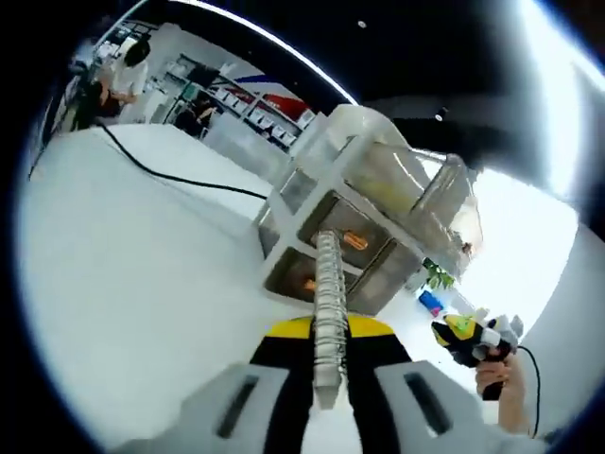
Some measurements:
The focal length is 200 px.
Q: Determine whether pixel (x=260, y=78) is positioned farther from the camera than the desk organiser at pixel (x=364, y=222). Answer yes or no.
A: yes
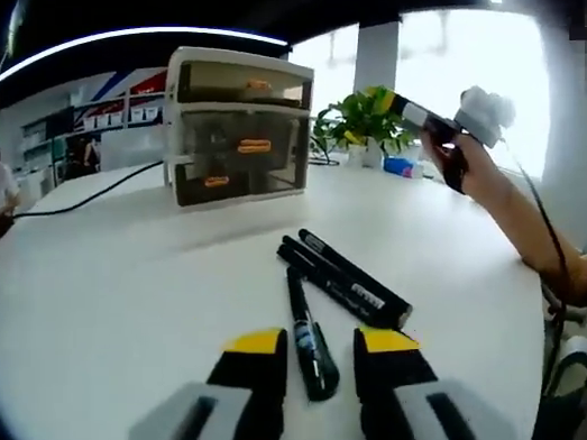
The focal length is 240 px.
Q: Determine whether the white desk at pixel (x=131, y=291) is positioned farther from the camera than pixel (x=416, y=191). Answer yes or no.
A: no
